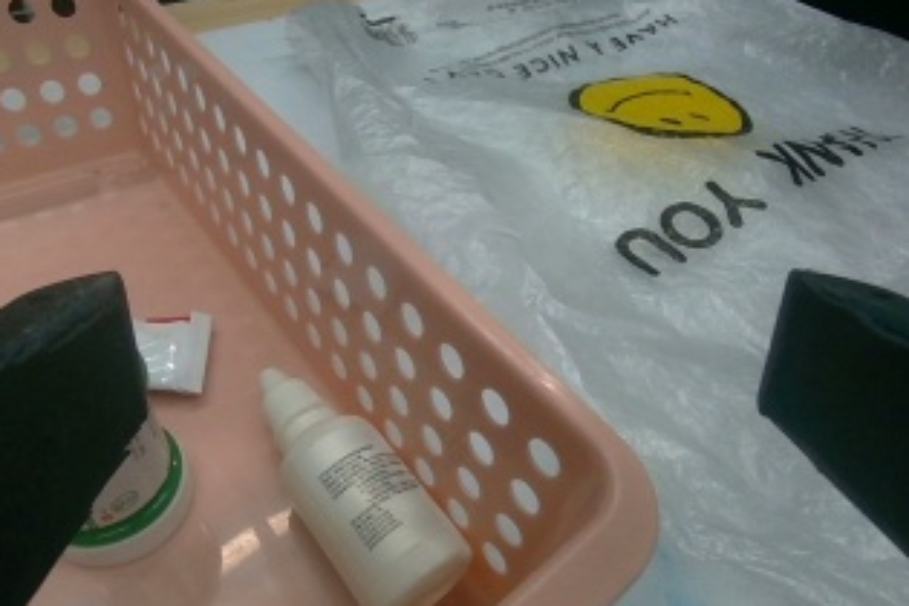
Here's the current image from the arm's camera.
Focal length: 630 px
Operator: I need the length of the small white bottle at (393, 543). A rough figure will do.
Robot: around 83 mm
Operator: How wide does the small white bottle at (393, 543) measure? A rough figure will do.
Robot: around 29 mm
